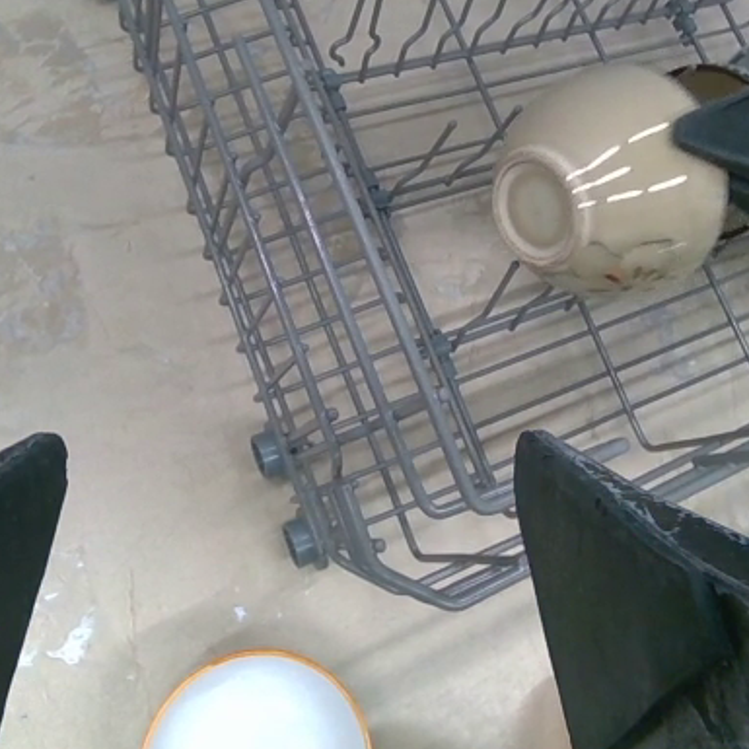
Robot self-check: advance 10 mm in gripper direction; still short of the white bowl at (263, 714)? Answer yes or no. yes
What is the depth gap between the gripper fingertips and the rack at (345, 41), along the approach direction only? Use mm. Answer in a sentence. I'd say 409 mm.
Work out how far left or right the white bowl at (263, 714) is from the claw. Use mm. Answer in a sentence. My estimate is 27 mm left.
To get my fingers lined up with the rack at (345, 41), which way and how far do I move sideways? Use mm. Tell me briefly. 21 mm right, approximately.
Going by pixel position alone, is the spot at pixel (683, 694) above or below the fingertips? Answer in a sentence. In the 2D image, the spot at pixel (683, 694) is below the fingertips.
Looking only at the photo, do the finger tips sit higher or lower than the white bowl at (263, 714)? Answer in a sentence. In the photo, the finger tips appear higher than the white bowl at (263, 714).
